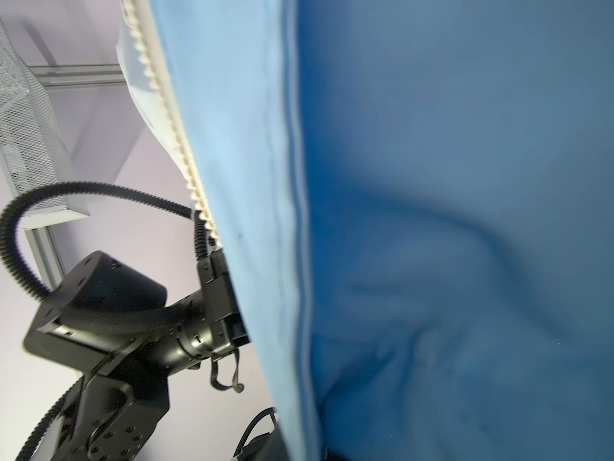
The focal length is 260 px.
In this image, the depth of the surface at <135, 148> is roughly 63.3 centimeters.
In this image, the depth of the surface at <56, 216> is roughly 48.9 centimeters.
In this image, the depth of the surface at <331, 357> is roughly 9.9 centimeters.
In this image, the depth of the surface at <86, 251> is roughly 59.3 centimeters.
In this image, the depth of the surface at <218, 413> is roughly 70.1 centimeters.
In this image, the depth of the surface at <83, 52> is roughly 54.0 centimeters.
